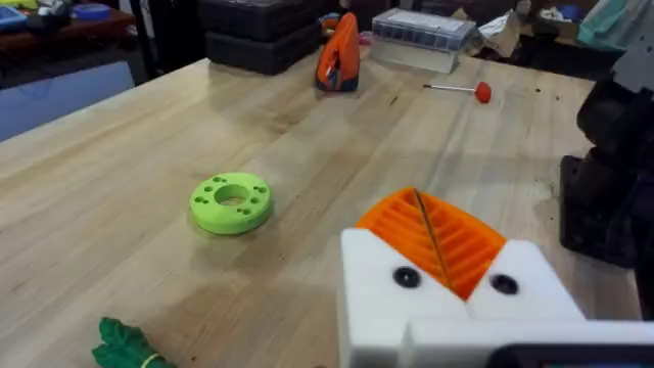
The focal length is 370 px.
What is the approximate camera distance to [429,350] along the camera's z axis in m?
0.085

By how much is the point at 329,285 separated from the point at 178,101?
44.7cm

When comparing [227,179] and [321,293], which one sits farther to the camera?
[227,179]

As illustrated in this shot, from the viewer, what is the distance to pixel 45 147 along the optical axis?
50.3 centimetres

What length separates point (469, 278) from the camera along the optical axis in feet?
0.407

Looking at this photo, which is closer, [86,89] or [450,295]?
[450,295]

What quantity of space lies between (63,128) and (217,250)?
0.358 metres

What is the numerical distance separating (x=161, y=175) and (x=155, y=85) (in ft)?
0.950

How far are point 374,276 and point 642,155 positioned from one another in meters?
0.374

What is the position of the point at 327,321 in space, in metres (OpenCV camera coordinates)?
(0.003, 0.114, 0.317)

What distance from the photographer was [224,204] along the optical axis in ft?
1.390

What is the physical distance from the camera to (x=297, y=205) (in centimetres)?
43.4

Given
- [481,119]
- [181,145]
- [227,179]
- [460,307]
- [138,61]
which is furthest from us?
[138,61]

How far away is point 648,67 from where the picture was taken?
32.0cm

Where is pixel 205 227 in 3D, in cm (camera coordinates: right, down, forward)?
(-12.3, 4.2, 38.7)

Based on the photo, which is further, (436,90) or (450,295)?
(436,90)

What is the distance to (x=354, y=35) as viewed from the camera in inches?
27.33

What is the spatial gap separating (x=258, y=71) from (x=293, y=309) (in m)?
0.547

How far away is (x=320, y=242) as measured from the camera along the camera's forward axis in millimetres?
390

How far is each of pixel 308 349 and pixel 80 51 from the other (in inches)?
64.02

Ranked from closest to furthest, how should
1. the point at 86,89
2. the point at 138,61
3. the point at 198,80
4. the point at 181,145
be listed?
the point at 181,145
the point at 198,80
the point at 86,89
the point at 138,61

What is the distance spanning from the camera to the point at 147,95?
25.42 inches

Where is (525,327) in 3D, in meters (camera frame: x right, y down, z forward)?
(0.047, 0.033, 0.088)
